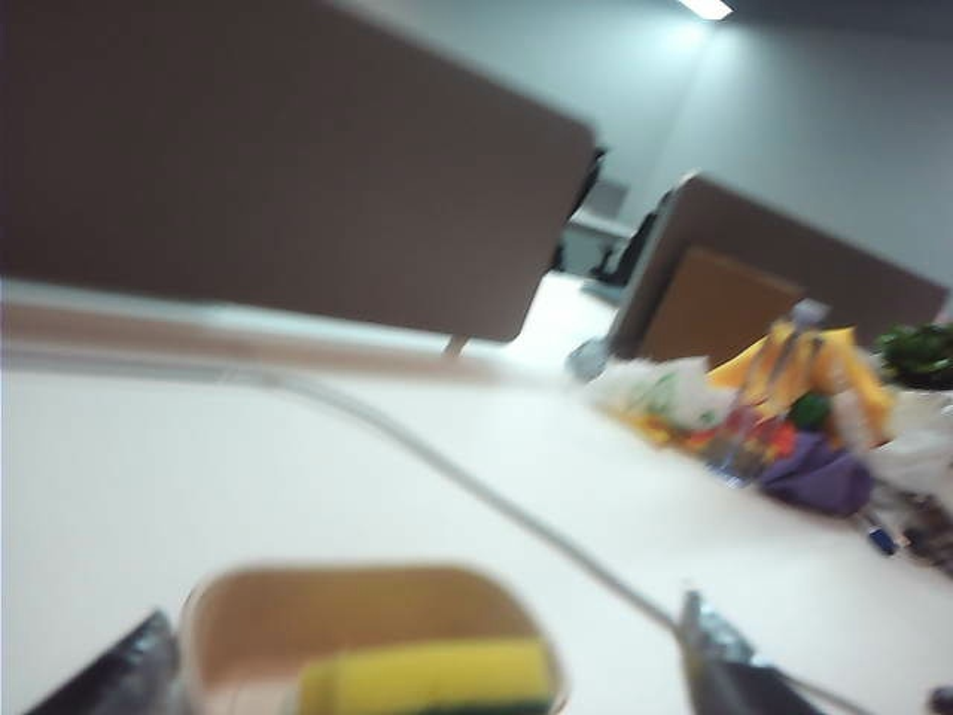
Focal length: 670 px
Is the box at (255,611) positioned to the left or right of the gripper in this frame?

left

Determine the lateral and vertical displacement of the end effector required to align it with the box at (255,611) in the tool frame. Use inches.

left: 4.1, down: 7.3

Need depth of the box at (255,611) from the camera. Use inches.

12.9

